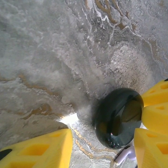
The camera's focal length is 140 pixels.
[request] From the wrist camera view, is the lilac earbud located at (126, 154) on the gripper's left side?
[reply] no
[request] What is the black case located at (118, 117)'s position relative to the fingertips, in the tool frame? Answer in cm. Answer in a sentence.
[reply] Move the gripper 1 centimeter to the right, 1 centimeter up and 1 centimeter forward.
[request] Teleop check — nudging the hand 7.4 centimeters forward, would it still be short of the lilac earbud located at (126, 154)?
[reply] no
